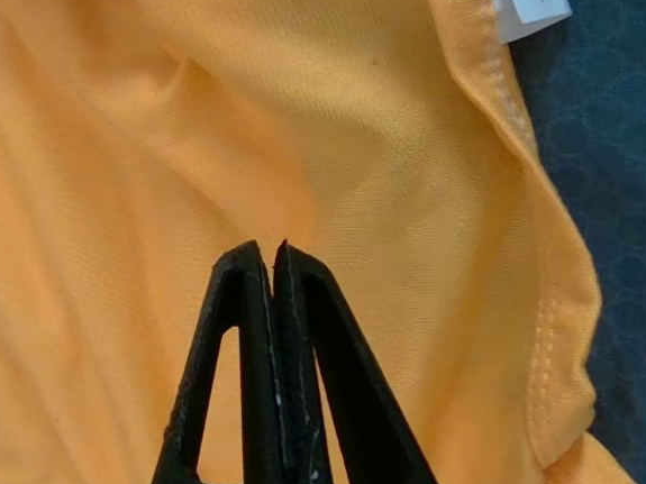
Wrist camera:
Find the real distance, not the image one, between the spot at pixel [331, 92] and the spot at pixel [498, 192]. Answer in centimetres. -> My estimate is 4.0 centimetres.
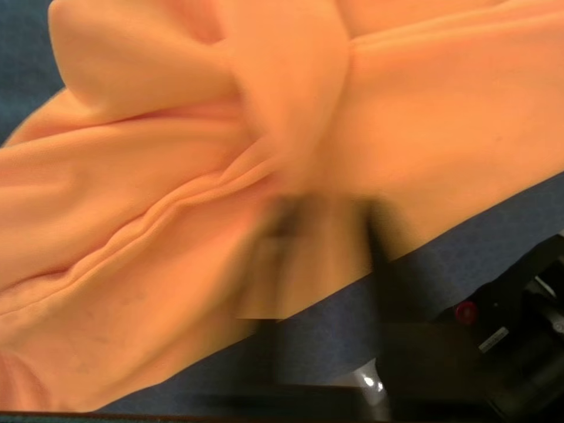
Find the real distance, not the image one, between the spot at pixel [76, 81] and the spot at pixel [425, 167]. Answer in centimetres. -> My estimate is 14.4 centimetres.
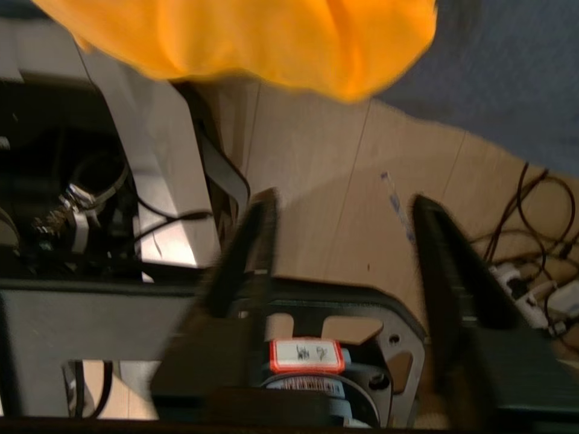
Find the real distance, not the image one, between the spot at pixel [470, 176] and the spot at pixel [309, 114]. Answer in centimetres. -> My estimate is 33.9 centimetres.
